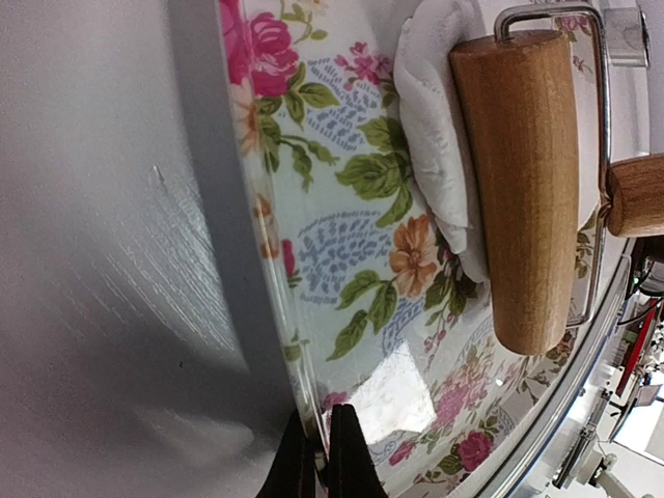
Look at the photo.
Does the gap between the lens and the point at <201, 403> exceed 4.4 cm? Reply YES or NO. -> YES
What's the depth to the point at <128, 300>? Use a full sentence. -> Looking through the camera, the point at <128, 300> is about 6.4 cm away.
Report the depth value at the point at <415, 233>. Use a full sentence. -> The picture puts the point at <415, 233> at a depth of 10.0 cm.
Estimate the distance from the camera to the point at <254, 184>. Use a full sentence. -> The camera sees the point at <254, 184> at a depth of 7.1 cm.
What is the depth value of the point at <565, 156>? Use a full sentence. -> The point at <565, 156> lies at roughly 7.9 cm from the camera.
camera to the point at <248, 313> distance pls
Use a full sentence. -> The point at <248, 313> lies at roughly 8.0 cm from the camera.
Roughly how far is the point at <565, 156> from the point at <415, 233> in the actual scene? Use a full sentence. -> The straight-line distance between the point at <565, 156> and the point at <415, 233> is 5.0 cm.
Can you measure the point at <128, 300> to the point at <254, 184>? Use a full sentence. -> The 3D distance between the point at <128, 300> and the point at <254, 184> comes to 3.6 cm.
